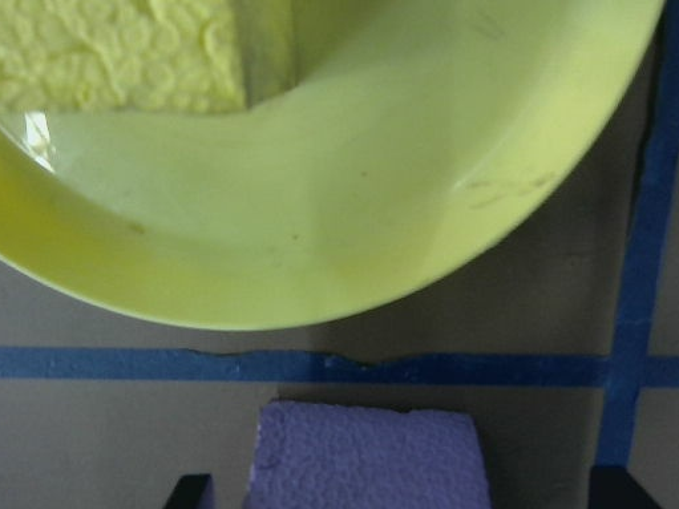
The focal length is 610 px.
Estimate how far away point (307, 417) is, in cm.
16.5
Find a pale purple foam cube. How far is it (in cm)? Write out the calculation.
Location: (368, 488)
Opposite edges: (249, 487), (488, 487)
Apparent size = 488 - 249 = 239 px
Actual size ≈ 5.6 cm
Distance from the camera = focal length * actual size / apparent size = 610 * 5.6 / 239 = 14.3 cm
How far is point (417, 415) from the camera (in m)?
0.169
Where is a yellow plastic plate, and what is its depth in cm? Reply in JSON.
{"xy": [363, 203], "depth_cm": 15.1}
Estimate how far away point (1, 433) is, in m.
0.180
